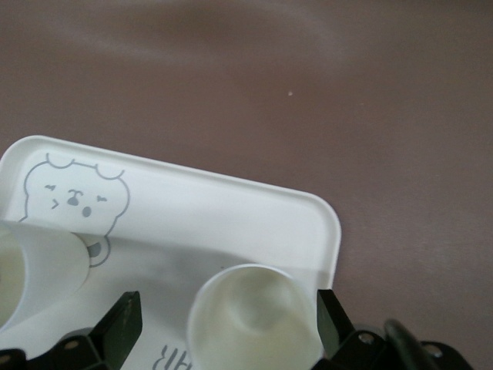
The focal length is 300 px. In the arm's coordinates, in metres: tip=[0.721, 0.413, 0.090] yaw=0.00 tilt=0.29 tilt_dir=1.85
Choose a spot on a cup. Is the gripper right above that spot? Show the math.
Cup: at (252, 317)
Where the gripper would land: (243, 275)
Offset right in the image ≈ 0.007 m
Offset up in the image ≈ -0.034 m
Image right, in the arm's axes = (cos(yaw), sin(yaw)) = (cos(0.00), sin(0.00)) = (1.000, 0.000)
Image up, in the arm's axes = (-sin(yaw), cos(yaw)) = (0.000, 1.000)
Move = offset right · image right + offset up · image up = 0.007 · (1.000, 0.000) + (-0.034) · (0.000, 1.000) = (0.007, -0.034) m
Goal = tip + move = (0.721, 0.413) + (0.007, -0.034) = (0.728, 0.379) m
Distance to move = √(0.007² + (-0.034)²) = 0.035 m
Lined up (within 0.02 m)? 0.035 ≥ 0.02, so no
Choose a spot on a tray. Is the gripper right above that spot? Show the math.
Tray: at (162, 227)
Where the gripper would land: (243, 275)
Offset right in the image ≈ -0.071 m
Offset up in the image ≈ 0.041 m
Image right, in the arm's axes = (cos(yaw), sin(yaw)) = (cos(0.00), sin(0.00)) = (1.000, 0.000)
Image up, in the arm's axes = (-sin(yaw), cos(yaw)) = (0.000, 1.000)
Move = offset right · image right + offset up · image up = -0.071 · (1.000, 0.000) + 0.041 · (0.000, 1.000) = (-0.071, 0.041) m
Goal = tip + move = (0.721, 0.413) + (-0.071, 0.041) = (0.650, 0.454) m
Distance to move = √((-0.071)² + 0.041²) = 0.082 m
Lined up (within 0.02 m)? 0.082 ≥ 0.02, so no
